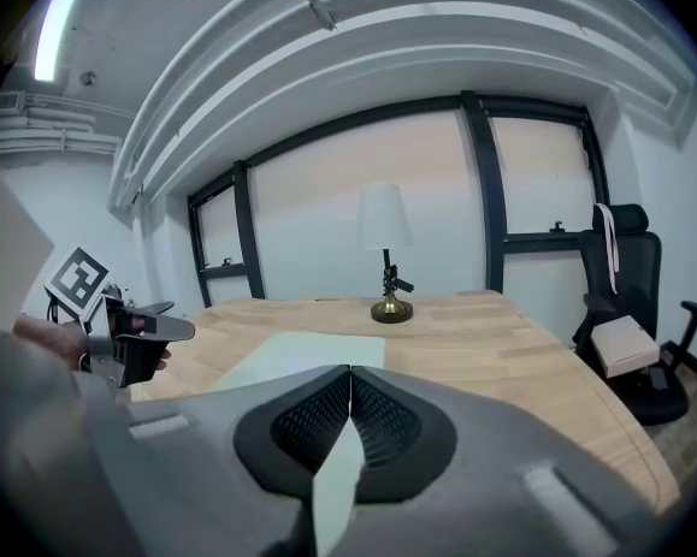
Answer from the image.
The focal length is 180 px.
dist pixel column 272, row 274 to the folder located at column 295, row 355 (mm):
1165
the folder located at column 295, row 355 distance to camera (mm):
298
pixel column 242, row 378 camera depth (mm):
239
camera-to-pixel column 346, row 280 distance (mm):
1143
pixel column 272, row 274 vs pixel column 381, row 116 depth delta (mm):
509
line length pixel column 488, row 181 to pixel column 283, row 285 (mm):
1442
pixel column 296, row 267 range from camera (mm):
1252
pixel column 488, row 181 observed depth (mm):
709
